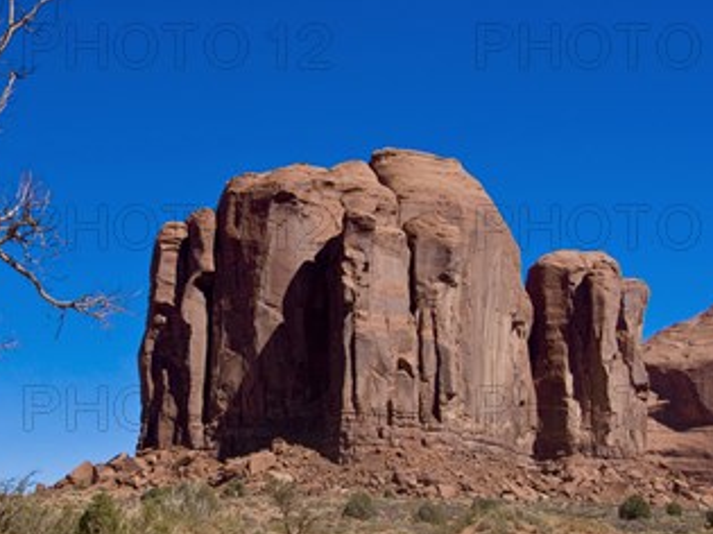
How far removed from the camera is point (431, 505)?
5281 centimetres

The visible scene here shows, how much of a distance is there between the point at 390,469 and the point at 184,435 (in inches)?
695

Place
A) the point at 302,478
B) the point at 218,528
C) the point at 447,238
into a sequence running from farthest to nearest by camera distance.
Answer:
the point at 447,238, the point at 302,478, the point at 218,528

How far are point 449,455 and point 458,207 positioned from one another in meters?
19.1

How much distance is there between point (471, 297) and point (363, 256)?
443 inches

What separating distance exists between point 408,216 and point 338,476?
21618 millimetres

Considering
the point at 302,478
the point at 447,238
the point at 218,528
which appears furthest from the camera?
the point at 447,238

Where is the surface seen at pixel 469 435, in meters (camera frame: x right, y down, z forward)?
(7.26, 10.92, 72.71)

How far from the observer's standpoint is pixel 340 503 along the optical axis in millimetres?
55035

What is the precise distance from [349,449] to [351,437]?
0.78 metres

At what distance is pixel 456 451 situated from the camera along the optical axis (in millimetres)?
70512

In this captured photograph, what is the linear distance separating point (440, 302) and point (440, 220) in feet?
18.5

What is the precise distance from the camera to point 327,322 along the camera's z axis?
7493 cm

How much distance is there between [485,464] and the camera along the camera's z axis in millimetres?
70554

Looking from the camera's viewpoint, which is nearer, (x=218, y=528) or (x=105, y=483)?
(x=218, y=528)

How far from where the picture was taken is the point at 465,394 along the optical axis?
7406cm

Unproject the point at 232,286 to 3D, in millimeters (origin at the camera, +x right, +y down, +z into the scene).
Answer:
(-8710, 1350, 77317)

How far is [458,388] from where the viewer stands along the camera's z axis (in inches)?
2882

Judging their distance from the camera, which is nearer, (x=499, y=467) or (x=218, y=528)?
(x=218, y=528)

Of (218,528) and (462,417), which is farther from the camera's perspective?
(462,417)

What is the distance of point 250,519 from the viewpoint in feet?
147

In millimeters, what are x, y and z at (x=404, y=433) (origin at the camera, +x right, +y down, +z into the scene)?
(2887, 10235, 68696)

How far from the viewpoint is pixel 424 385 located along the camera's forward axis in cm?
7178
